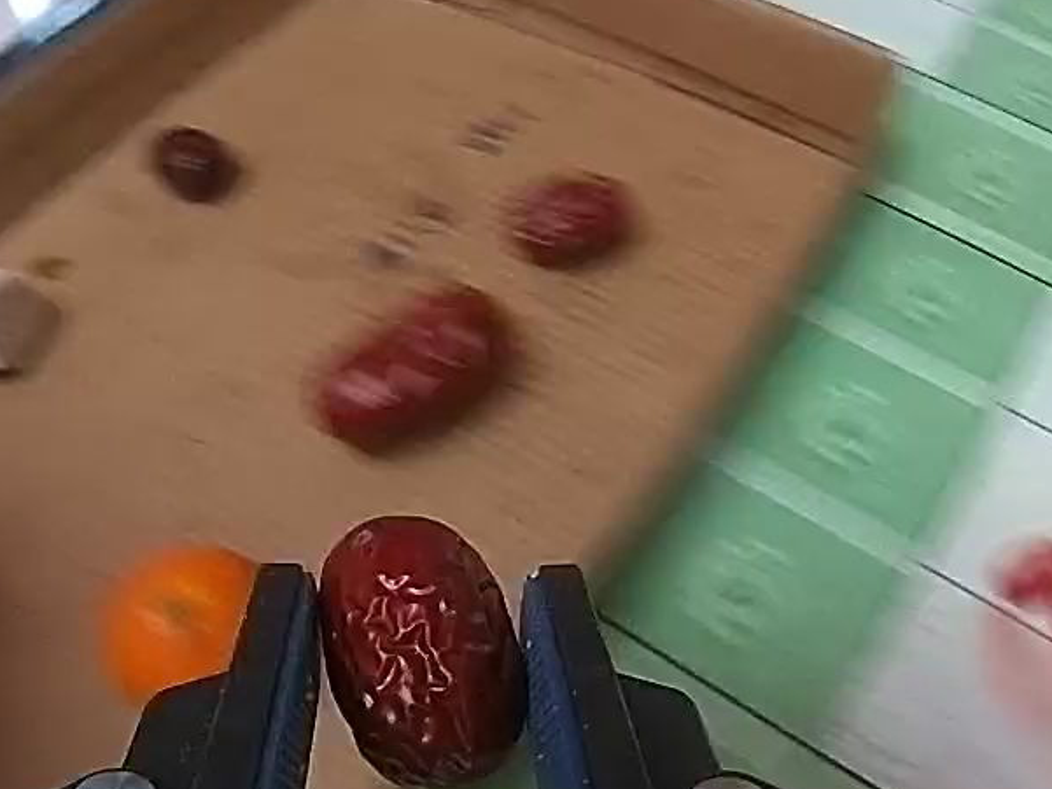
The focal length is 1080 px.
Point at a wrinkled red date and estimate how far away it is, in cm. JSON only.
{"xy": [429, 684], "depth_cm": 11.0}
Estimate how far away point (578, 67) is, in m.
0.31
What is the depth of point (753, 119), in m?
0.28
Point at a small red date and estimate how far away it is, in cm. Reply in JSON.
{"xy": [438, 354], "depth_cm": 21.9}
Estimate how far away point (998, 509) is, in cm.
20.4
